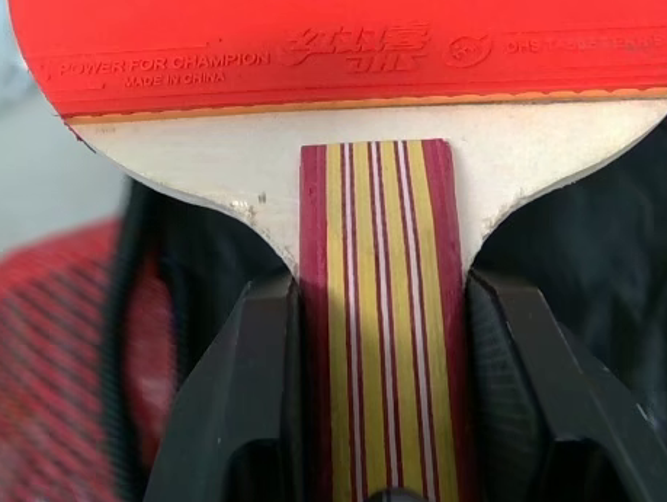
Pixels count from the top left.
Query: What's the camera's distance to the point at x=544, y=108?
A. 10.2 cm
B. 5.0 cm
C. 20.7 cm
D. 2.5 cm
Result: A
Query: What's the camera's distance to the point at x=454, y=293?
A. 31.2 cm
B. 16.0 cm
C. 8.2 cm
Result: C
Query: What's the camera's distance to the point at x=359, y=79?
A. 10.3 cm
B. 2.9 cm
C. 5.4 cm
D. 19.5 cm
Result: A
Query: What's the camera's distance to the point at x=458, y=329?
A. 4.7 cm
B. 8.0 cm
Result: B
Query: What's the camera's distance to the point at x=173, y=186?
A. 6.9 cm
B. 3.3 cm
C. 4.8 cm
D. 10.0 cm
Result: D
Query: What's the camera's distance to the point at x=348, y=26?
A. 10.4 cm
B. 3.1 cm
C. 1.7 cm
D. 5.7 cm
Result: A
